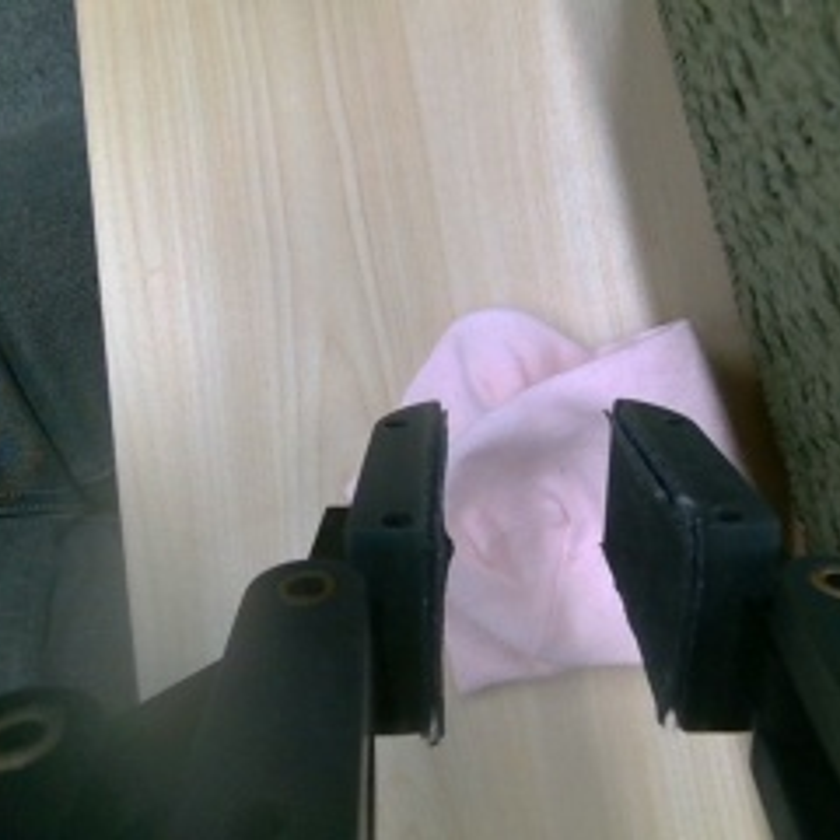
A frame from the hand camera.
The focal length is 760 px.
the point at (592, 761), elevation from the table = 0.0 cm
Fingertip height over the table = 9.3 cm
